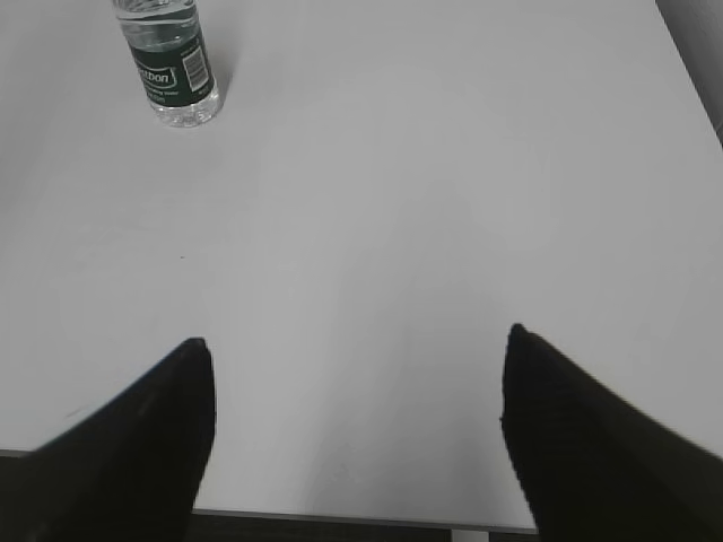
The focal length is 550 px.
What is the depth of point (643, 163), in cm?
45.1
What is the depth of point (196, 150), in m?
0.463
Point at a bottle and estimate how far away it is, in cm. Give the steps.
Pixel: (171, 62)
Opposite edges: (136, 68), (206, 49)
Size in the image = √((206 − 136)² + (68 − 49)²) = 73 px
Real size ≈ 5.6 cm
Distance from the camera = focal length × real size ÷ size in the image = 550 × 5.6 ÷ 73 = 42.2 cm
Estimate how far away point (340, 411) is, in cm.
33.4
